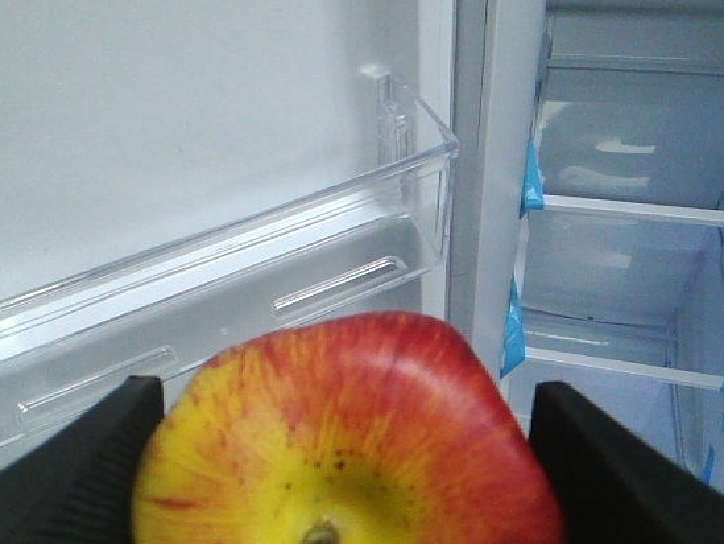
What's the distance from my viewpoint to the fridge seen at (617, 271), in inches? Round it.
around 45in
Distance from camera to pixel (373, 444): does it exceed 1.7in?
yes
Tell me by how much pixel (369, 206) is farther from the camera than pixel (384, 512). (Unit: inches) Round it.
around 13in
Does pixel (512, 186) appear deeper in the image than pixel (666, 107)?
no
